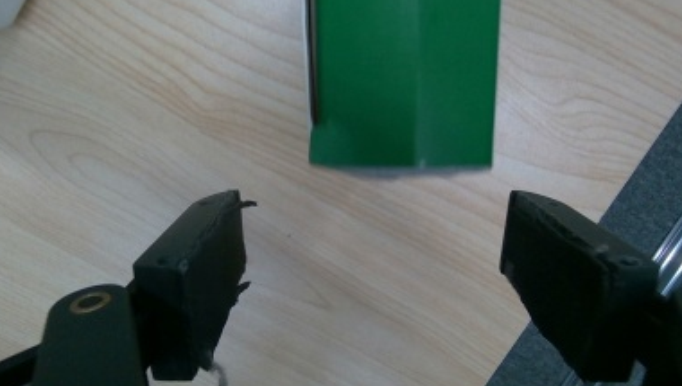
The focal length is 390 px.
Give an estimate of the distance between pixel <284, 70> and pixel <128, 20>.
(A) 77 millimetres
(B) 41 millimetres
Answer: A
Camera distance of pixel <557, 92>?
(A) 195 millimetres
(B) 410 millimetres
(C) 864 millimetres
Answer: A
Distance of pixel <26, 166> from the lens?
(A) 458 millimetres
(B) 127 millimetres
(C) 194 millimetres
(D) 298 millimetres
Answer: C
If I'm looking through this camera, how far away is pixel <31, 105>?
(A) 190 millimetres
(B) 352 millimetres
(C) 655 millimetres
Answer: A
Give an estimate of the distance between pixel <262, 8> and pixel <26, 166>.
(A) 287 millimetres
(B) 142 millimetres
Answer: B
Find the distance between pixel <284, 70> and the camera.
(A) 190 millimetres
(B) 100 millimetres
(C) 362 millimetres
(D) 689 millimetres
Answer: A
